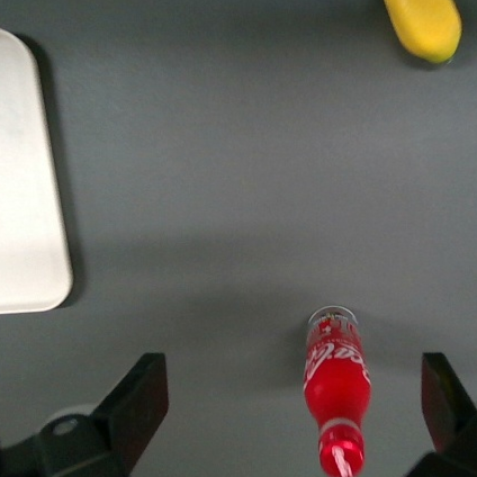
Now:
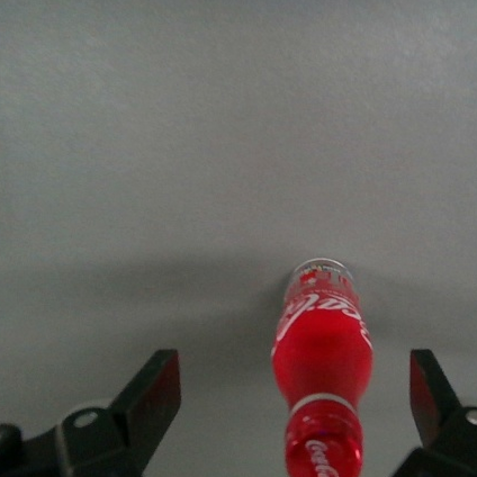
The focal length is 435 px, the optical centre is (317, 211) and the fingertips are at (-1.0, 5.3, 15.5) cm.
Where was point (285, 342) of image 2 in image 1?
[313, 380]
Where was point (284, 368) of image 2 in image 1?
[313, 399]
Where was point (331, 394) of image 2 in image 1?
[345, 418]
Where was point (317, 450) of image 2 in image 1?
[339, 456]
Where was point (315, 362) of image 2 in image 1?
[334, 396]
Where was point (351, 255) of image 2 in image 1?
[355, 303]
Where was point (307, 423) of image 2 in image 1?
[332, 440]
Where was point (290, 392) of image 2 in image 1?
[319, 416]
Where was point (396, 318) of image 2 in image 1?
[390, 350]
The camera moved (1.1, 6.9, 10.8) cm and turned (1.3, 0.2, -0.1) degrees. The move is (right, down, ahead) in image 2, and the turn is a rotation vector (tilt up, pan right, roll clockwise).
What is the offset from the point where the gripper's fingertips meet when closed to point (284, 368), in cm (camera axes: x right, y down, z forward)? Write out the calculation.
Same point in image 1: (313, 399)
Lens distortion: small
With the camera's turn undone = (313, 399) rotated by (-1.3, -0.2, 0.1) degrees = (311, 411)
Shift in y = 411 - 368 = 43 px
Pixels from centre = 411 - 211 = 200 px
Depth = (focal length * move down - pixels from centre * move ahead) / shift = (435 * 6.9 - 200 * 10.8) / 43 = (3001.5 - 2160) / 43 = 841.5 / 43 = 19.6 cm
Right of the camera = (x - centre x) * depth / focal length = (284 - 317) * 19.6 / 435 = -1.5 cm
Down from the camera = (y - centre y) * depth / focal length = (368 - 211) * 19.6 / 435 = 7.1 cm
Offset = (right, down, depth) - fingertips = (-1.5, 7.1, 19.6) - (-1.0, 5.3, 15.5) = (-0.5, 1.8, 4.1) cm
Would the fingertips close on that exact spot? no
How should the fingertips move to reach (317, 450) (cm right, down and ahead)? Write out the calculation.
Same point in image 1: (339, 456)
Lens distortion: small
With the camera's turn undone = (339, 456) rotated by (-1.3, -0.2, 0.1) degrees = (337, 469)
Shift in x = 337 - 317 = 20 px
Pixels from centre = 337 - 317 = 20 px
Depth = (focal length * move right - pixels from centre * move ahead) / shift = (435 * 1.1 - 20 * 10.8) / 20 = (478.5 - 216) / 20 = 262.5 / 20 = 13.1 cm
Right of the camera = (x - centre x) * depth / focal length = (317 - 317) * 13.1 / 435 = 0.0 cm
Down from the camera = (y - centre y) * depth / focal length = (450 - 211) * 13.1 / 435 = 7.2 cm
Offset = (right, down, depth) - fingertips = (0.0, 7.2, 13.1) - (-1.0, 5.3, 15.5) = (1.0, 1.9, -2.4) cm
Would the fingertips close on that exact spot? maybe
